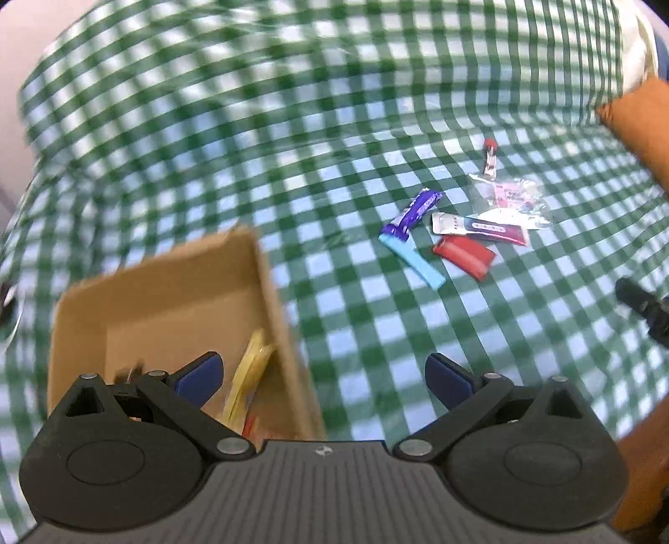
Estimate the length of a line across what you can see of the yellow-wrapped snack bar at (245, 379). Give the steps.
Physical size ≈ 2.7 cm
Edge pixels: (233, 375), (258, 384)
Apparent size = √((258 − 233)² + (384 − 375)²) = 27 px
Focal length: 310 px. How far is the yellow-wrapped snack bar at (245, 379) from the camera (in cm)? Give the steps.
Distance = focal length × physical size / apparent size = 310 × 2.7 / 27 = 31.0 cm
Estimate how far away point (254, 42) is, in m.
0.381
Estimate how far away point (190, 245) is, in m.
0.308
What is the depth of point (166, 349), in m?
0.355
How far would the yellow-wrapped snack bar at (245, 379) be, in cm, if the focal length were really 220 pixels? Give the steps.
Distance = focal length × physical size / apparent size = 220 × 2.7 / 27 = 22.0 cm
